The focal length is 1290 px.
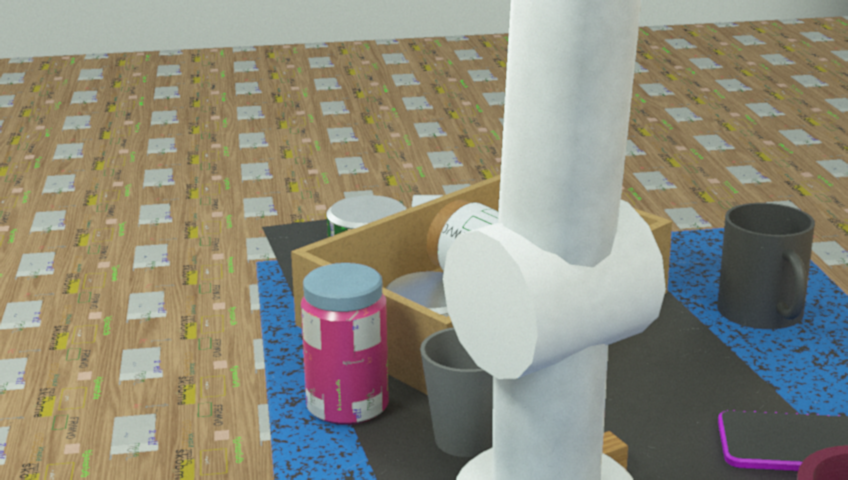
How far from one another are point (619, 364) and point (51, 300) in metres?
2.52

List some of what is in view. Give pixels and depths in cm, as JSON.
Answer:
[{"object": "jar", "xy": [345, 343], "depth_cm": 100.4}, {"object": "cup", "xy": [457, 396], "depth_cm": 96.7}]

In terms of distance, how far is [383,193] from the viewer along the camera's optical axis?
4034mm

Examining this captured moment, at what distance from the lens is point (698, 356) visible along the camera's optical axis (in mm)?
1138

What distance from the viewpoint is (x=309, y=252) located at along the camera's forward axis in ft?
3.85

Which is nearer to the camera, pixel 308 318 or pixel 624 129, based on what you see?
pixel 624 129

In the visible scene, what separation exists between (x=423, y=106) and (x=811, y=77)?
1570mm

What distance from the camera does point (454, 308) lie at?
0.84 meters

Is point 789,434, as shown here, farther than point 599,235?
Yes

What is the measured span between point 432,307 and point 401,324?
72mm

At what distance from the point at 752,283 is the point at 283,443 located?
45.2cm

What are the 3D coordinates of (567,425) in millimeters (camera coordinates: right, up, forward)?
(93, -120, 838)

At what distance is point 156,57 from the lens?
5.49 metres

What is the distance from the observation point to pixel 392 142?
14.665ft

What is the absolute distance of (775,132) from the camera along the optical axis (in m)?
4.53

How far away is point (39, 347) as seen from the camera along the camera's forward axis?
10.281 feet

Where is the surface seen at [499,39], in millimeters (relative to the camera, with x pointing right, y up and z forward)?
(332, 883, 5701)

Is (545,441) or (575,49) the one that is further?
(545,441)
